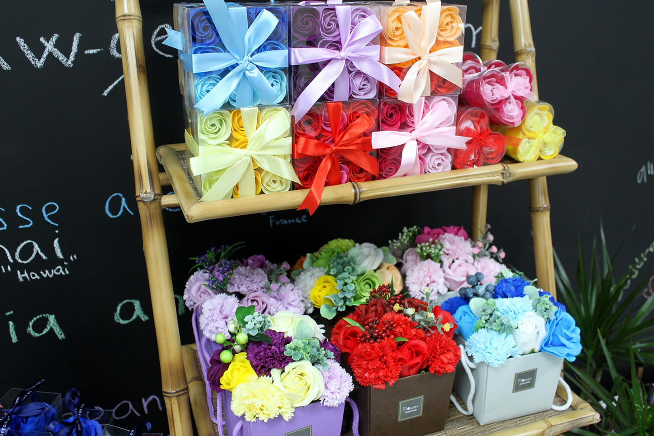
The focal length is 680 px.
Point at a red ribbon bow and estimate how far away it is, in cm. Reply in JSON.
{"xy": [334, 150], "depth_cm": 76.7}
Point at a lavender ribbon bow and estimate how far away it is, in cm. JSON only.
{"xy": [339, 61], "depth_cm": 74.0}
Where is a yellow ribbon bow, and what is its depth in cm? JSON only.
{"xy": [248, 157], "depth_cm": 73.0}
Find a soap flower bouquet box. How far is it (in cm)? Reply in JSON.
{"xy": [511, 346], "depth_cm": 85.0}
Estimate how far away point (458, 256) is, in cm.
100.1
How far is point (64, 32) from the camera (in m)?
0.952
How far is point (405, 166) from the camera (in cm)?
80.6
